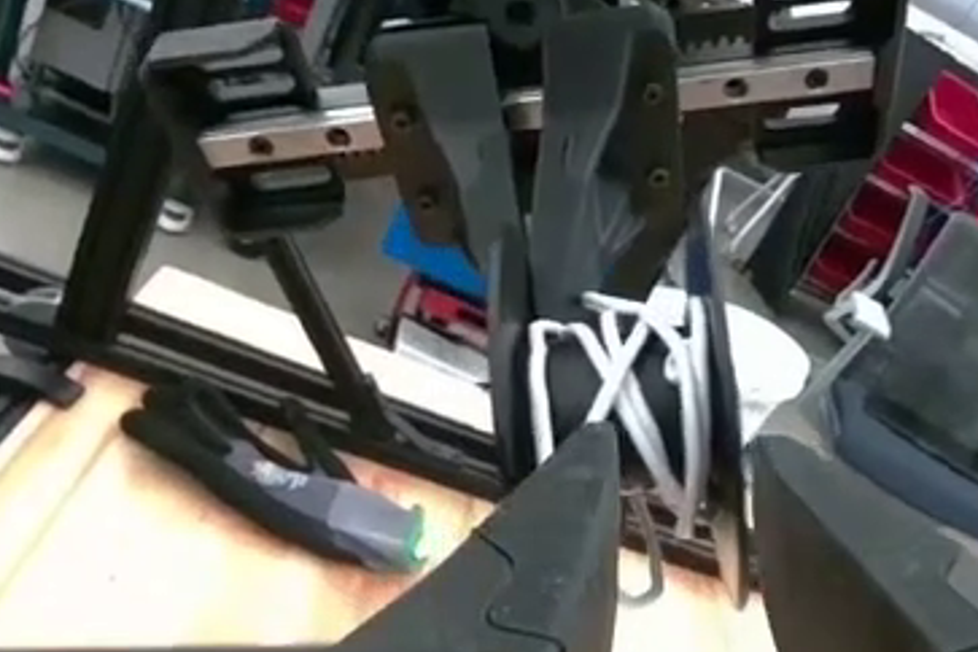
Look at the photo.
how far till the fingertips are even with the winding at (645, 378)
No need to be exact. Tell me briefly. About 39 millimetres.
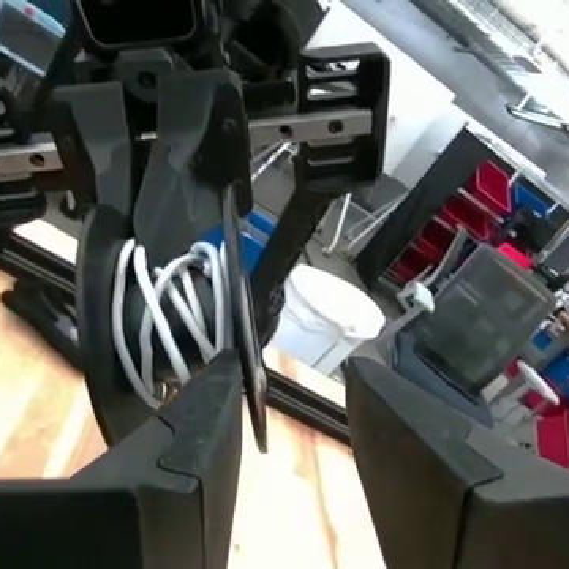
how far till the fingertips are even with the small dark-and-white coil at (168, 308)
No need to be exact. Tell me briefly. About 25 millimetres.
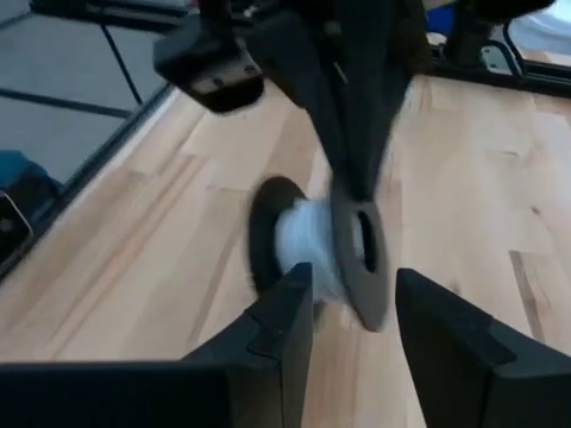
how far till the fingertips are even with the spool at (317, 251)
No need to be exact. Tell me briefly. About 30 millimetres.
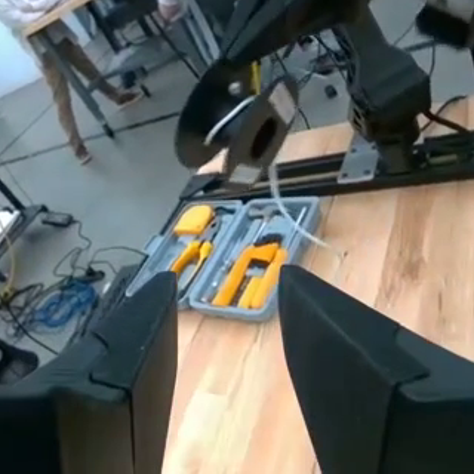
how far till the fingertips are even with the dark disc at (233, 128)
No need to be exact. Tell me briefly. About 141 millimetres.
